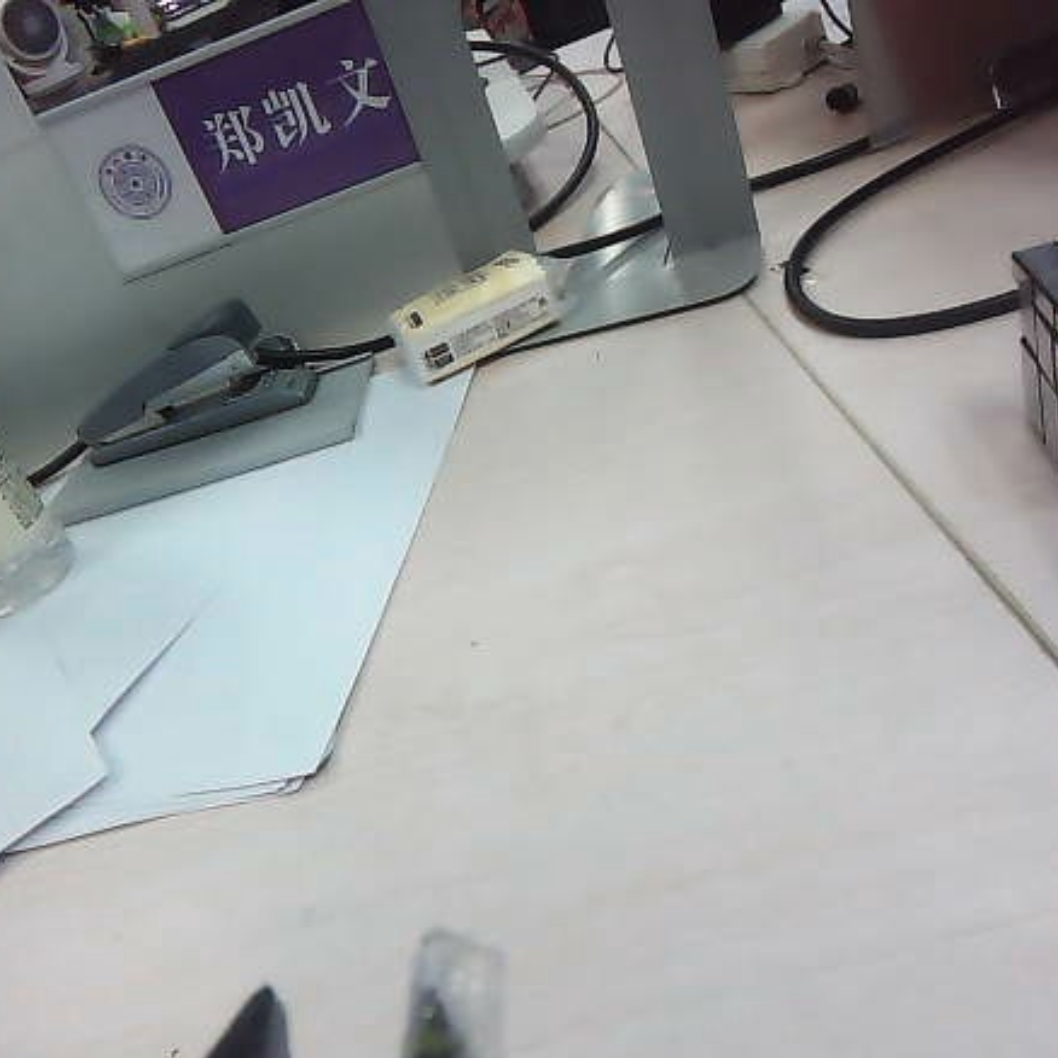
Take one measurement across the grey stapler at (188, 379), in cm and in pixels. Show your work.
Actual span ~ 5.3 cm
Edge pixels: (176, 340), (207, 434)
Span in the image = sqrt((207 - 176)**2 + (434 - 340)**2) = 99 px
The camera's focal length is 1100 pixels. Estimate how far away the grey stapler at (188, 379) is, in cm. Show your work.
Depth = focal length * actual span / span in the image = 1100 * 5.3 / 99 = 58.9 cm
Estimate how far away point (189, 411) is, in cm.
61.6
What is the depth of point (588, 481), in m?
0.437
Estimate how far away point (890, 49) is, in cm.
59.9
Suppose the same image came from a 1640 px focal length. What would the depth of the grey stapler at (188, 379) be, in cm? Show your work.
Depth = focal length * actual span / span in the image = 1640 * 5.3 / 99 = 87.8 cm
